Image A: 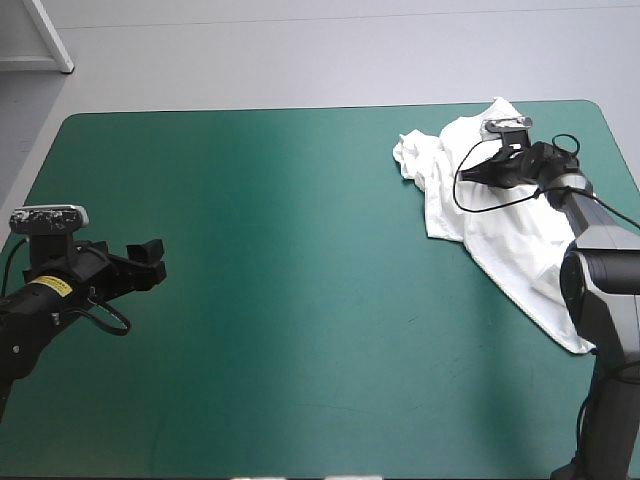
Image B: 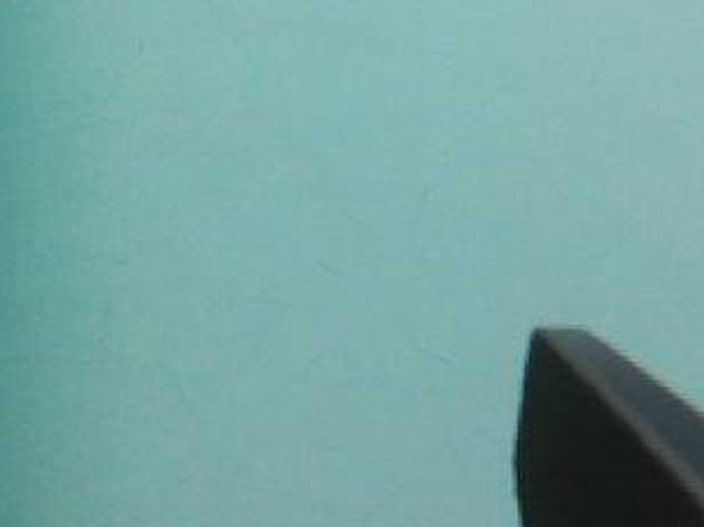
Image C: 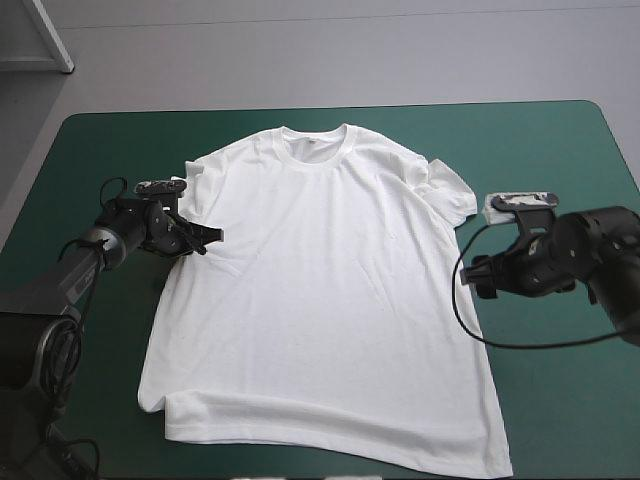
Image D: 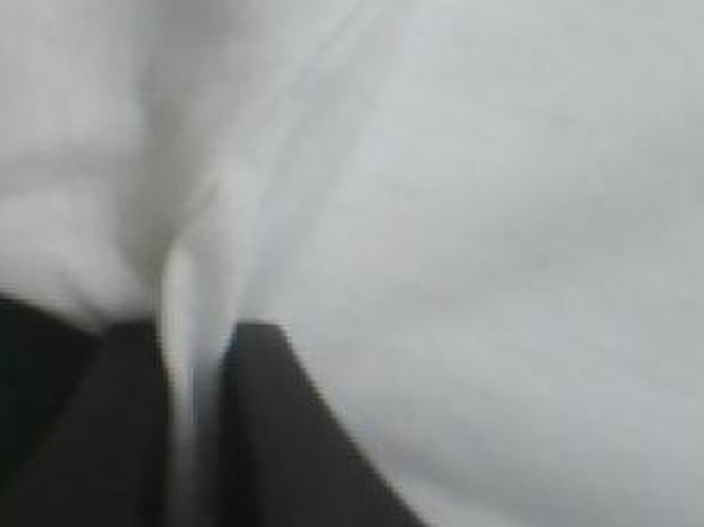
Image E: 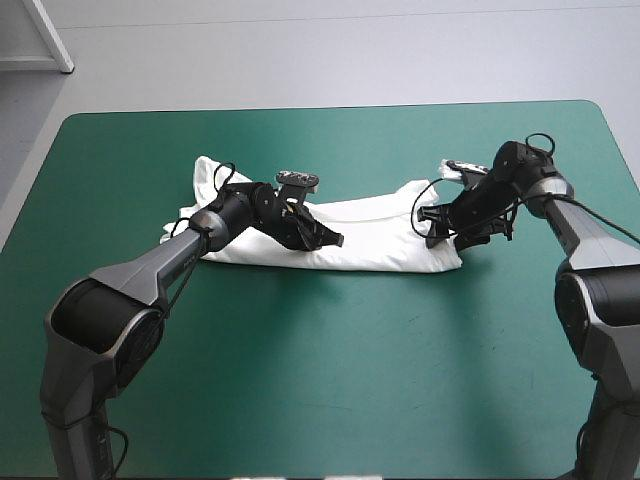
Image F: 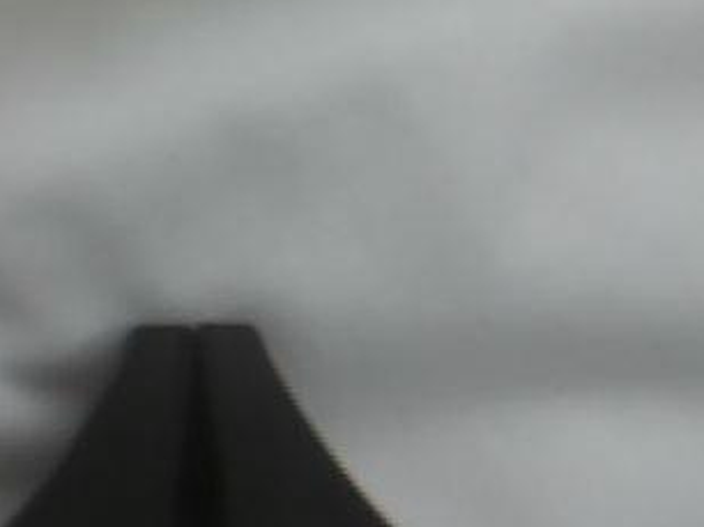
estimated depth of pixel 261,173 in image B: 423 mm
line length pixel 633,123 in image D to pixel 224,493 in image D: 66 mm
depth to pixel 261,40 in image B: 451 mm
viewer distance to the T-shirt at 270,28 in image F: 126 mm
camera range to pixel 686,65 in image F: 145 mm
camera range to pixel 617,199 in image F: 141 mm
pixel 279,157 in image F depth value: 126 mm
